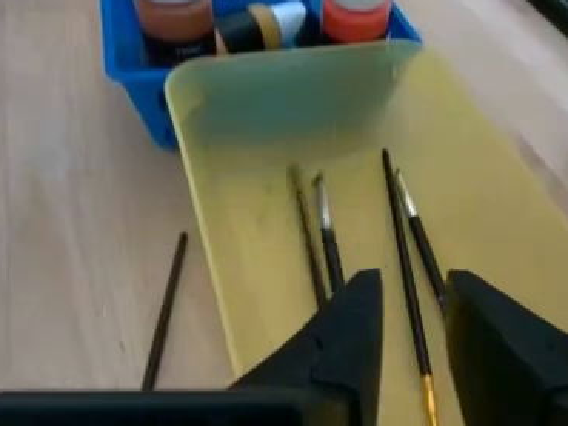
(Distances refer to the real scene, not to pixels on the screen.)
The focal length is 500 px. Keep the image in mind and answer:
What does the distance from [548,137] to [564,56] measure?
0.107 metres

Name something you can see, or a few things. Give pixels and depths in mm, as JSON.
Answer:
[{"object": "brush", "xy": [402, 252], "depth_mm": 236}]

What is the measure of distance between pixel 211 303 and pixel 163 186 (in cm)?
7.2

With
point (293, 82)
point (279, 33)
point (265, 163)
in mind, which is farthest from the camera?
point (279, 33)

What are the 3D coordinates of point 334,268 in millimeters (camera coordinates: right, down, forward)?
(24, 25, 230)

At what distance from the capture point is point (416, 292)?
8.79 inches

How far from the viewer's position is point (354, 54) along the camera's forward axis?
9.24 inches

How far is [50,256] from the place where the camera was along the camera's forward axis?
0.773 feet

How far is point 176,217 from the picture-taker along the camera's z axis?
0.251 m

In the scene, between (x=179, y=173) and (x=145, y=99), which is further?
(x=179, y=173)

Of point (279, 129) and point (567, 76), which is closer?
point (279, 129)

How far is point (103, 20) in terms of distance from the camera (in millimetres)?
252

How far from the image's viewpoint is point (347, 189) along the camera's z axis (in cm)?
26.2

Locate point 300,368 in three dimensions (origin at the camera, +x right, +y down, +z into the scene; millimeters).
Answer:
(2, 20, 64)

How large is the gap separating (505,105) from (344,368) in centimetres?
30.4

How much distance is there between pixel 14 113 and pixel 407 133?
0.694ft

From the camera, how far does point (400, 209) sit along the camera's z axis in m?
0.255

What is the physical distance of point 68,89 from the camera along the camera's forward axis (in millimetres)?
306
